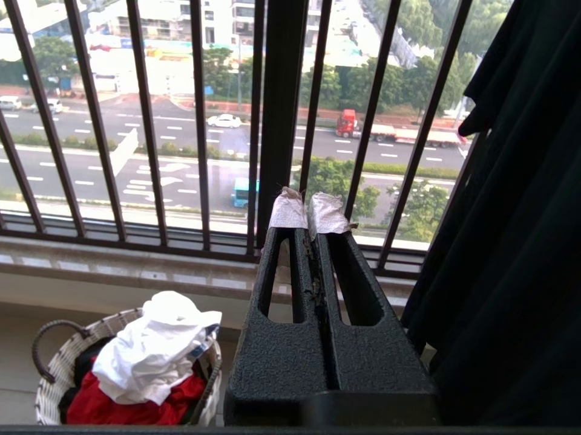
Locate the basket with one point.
(59, 368)
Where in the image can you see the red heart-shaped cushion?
I can't find the red heart-shaped cushion in this picture.
